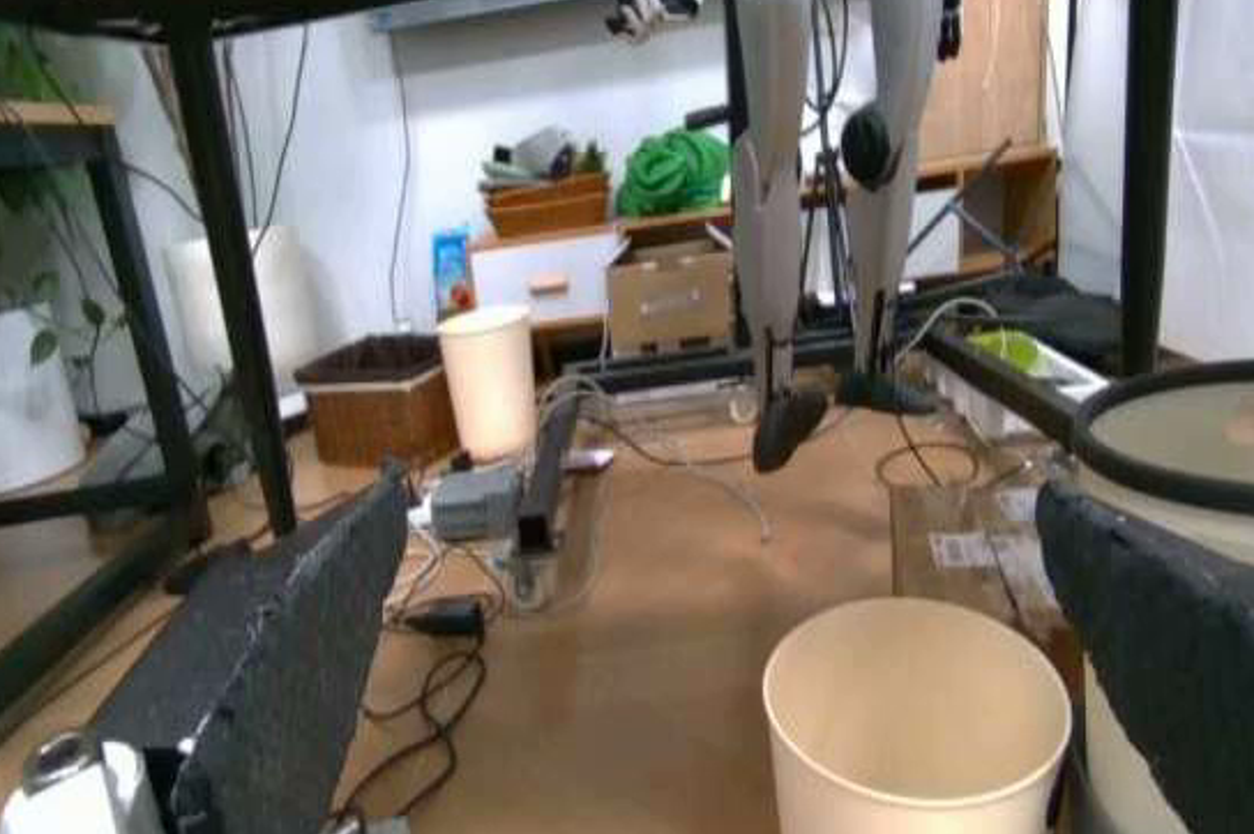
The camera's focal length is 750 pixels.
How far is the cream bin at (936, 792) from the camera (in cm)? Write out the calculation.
True size: about 19.6 cm
Endpoints: (775, 792), (1052, 792)
Size in the image = 1052 - 775 = 277 px
Distance = focal length * true size / size in the image = 750 * 19.6 / 277 = 53.1 cm
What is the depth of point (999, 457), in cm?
160.5
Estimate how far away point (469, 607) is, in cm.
132.7
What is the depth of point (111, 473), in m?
1.946
